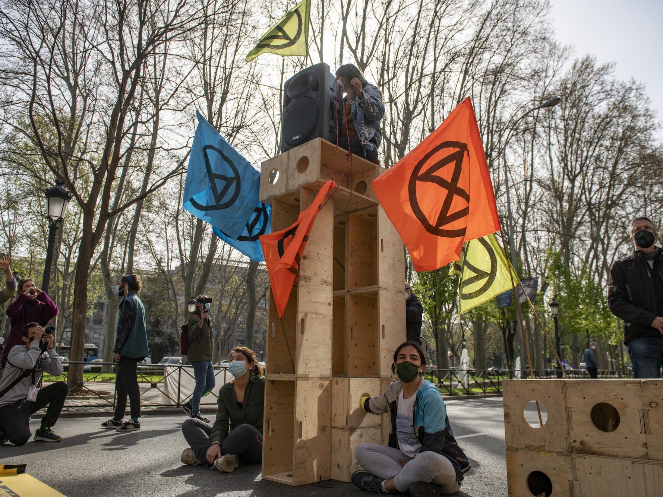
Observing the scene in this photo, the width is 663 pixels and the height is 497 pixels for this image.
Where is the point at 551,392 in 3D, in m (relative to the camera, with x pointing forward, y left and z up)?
(3.01, -1.39, -0.91)

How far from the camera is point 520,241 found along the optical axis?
89.9ft

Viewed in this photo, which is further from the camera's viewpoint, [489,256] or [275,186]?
[489,256]

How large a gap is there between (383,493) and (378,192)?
2.40 m

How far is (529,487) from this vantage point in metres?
3.00

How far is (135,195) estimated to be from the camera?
72.3 ft

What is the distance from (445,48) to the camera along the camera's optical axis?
58.4 feet

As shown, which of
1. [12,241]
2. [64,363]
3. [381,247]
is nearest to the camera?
[381,247]

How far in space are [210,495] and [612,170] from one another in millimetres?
30984

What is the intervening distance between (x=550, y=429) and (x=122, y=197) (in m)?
22.8

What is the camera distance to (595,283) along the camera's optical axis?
29341 mm

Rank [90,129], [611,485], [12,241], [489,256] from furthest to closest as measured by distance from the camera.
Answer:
1. [12,241]
2. [90,129]
3. [489,256]
4. [611,485]

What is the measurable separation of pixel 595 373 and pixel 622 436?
64.6ft

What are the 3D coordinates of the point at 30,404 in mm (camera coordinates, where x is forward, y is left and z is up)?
(5371, 3394, -1756)

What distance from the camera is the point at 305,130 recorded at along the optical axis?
195 inches

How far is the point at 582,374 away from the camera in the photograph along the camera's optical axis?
85.8ft

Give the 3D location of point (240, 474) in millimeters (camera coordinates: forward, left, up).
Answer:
(4268, 818, -2031)

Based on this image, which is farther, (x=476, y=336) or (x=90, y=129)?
(x=476, y=336)

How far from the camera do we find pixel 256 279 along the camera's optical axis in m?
39.7

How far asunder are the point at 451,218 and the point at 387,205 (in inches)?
22.6

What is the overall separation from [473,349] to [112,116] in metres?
62.5

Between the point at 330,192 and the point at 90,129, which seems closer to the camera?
the point at 330,192

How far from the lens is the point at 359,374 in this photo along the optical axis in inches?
190
